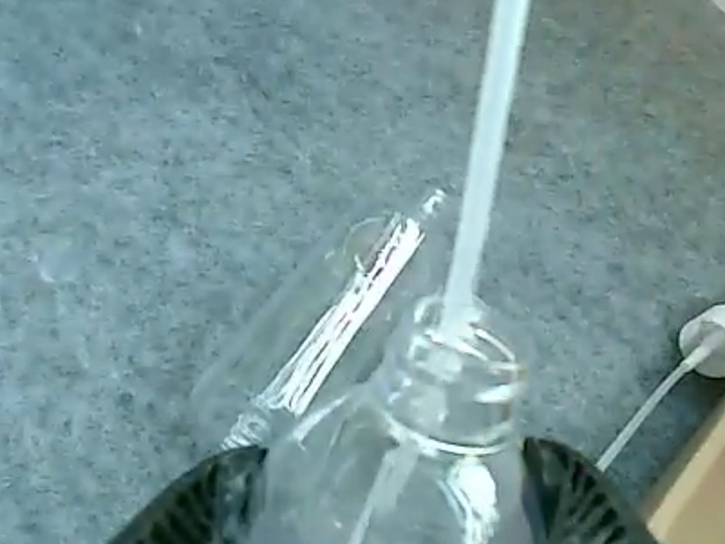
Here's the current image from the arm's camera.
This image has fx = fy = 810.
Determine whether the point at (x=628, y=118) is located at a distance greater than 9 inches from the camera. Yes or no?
yes

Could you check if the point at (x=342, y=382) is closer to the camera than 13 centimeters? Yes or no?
no

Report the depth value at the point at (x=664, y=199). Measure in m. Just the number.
0.347

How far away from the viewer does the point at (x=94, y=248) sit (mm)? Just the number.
272

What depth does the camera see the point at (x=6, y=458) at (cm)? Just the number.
22.3

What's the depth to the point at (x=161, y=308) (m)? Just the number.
0.263

